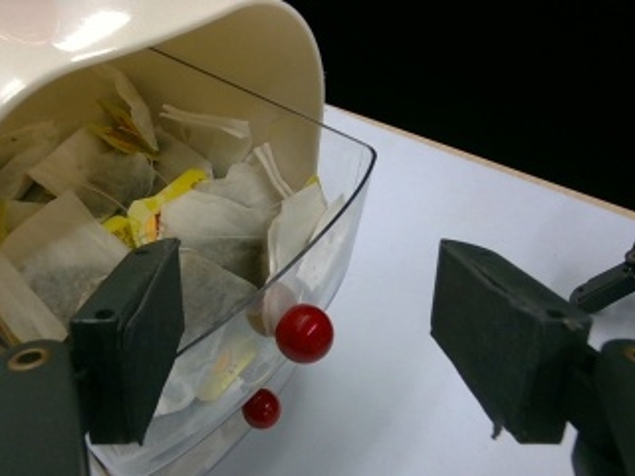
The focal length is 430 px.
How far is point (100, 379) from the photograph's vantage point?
0.212 feet

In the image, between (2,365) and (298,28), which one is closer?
(2,365)

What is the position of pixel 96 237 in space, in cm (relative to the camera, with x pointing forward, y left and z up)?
(15.1, 8.1, 0.0)

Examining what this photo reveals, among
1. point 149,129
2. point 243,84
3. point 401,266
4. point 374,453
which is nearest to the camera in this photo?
point 243,84

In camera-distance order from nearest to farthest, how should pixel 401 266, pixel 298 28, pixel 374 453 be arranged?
pixel 298 28 < pixel 374 453 < pixel 401 266

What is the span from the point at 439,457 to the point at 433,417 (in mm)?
22

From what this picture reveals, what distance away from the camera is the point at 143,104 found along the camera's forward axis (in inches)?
7.65

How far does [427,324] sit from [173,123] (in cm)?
20.7

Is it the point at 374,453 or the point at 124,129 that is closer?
the point at 124,129

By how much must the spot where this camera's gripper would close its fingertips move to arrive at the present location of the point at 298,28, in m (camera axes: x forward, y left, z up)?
(0.014, 0.004, 0.070)

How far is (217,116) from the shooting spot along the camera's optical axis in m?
0.182

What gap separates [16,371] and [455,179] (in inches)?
15.98

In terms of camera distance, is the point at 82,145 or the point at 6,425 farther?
the point at 82,145

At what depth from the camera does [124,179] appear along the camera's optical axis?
0.594 ft

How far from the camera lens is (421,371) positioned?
10.70 inches

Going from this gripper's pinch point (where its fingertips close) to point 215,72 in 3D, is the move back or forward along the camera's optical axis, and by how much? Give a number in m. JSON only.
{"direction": "forward", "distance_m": 0.060}

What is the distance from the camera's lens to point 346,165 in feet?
0.545

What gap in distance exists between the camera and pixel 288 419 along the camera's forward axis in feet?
0.798

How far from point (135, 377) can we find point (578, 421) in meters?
0.070

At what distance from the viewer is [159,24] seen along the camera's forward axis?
9.2 centimetres

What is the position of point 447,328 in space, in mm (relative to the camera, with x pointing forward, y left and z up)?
(98, -28, -20)

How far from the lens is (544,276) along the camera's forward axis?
33.4cm

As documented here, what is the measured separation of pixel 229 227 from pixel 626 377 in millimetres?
131

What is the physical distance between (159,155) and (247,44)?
70 millimetres

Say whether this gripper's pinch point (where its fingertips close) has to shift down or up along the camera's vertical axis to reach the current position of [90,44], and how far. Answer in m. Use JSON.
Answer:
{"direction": "up", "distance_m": 0.047}

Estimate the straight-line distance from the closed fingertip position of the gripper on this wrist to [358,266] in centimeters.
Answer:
22.0

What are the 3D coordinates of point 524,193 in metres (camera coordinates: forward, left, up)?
(0.407, -0.186, 0.040)
